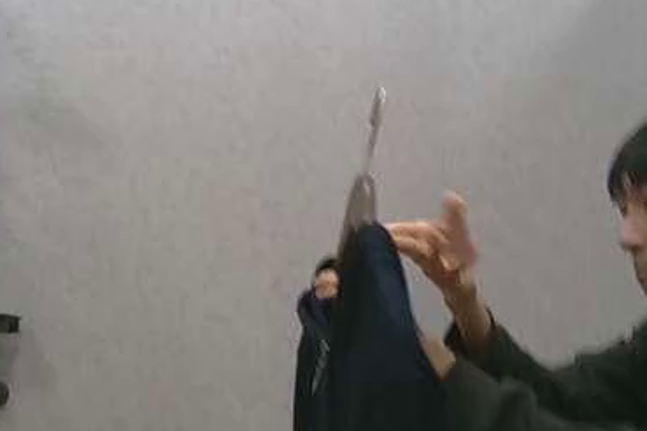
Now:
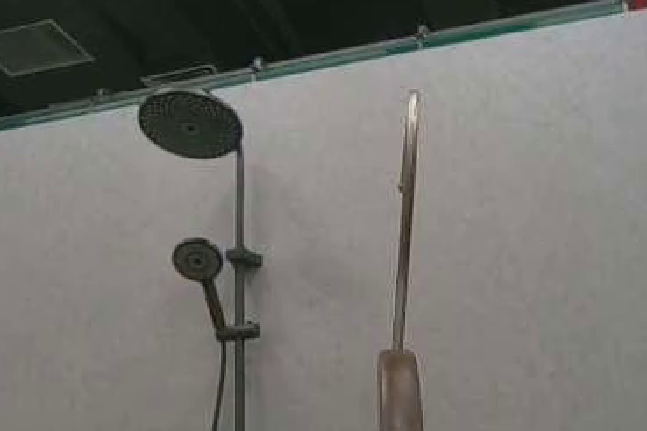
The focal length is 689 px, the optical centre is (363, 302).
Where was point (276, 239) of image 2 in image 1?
out of view
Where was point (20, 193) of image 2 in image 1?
out of view
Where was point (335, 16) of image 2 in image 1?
out of view
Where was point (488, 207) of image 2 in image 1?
[225, 74]
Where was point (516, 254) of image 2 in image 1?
[247, 123]
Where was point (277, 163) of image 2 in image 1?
out of view
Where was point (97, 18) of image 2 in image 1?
out of view
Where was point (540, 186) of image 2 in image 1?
[275, 62]
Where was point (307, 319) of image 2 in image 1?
[33, 163]
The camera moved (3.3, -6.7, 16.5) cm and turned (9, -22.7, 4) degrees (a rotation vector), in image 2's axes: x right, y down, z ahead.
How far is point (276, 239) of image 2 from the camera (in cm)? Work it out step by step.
Match in image 1: out of view, so can't triangulate
Depth by eye ≈ 178.9 cm
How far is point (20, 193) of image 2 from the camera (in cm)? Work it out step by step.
Match in image 1: out of view, so can't triangulate
Depth by eye ≈ 203.3 cm
